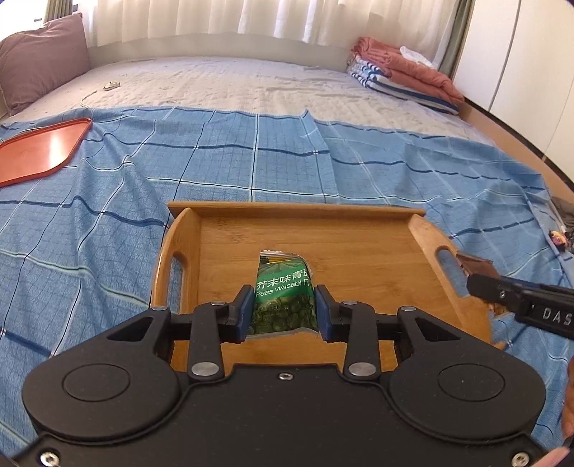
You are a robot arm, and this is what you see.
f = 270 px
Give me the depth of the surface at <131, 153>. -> 398 mm.
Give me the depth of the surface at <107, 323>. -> 194 mm.
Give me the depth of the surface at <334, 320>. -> 96 mm.
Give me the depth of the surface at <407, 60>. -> 973 mm.
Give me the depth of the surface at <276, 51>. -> 1215 mm.
